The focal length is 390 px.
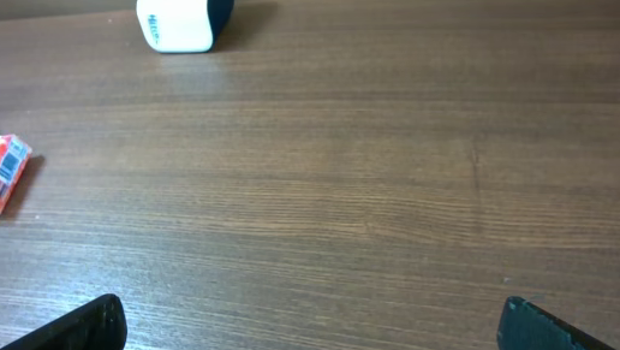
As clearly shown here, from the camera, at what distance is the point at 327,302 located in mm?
239

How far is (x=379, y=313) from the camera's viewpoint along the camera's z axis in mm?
230

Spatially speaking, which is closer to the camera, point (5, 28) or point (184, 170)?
point (184, 170)

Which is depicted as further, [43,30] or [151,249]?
[43,30]

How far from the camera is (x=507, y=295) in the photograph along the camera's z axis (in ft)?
0.742

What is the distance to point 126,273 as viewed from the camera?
27.2 centimetres

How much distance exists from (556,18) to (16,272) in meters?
0.552

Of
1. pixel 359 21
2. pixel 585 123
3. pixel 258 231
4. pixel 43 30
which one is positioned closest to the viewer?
pixel 258 231

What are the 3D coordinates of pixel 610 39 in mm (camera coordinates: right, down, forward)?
(294, -133, 374)

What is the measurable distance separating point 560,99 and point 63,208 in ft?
1.409

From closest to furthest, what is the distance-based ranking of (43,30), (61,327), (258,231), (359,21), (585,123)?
(61,327)
(258,231)
(585,123)
(359,21)
(43,30)

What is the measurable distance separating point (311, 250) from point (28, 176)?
0.927 ft

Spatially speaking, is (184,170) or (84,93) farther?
(84,93)

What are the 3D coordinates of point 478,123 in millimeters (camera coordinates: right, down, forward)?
(141, -43, 323)

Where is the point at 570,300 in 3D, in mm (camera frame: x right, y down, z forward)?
(148, 71, 219)

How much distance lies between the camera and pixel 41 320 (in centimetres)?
25.8

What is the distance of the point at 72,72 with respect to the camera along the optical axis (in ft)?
1.565

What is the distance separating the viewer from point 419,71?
0.381m

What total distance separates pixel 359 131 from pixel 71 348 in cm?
28.4

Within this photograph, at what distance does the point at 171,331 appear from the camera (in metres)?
0.241

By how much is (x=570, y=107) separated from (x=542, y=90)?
28 mm

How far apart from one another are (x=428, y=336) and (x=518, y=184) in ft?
0.430

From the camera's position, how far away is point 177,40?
0.456 meters
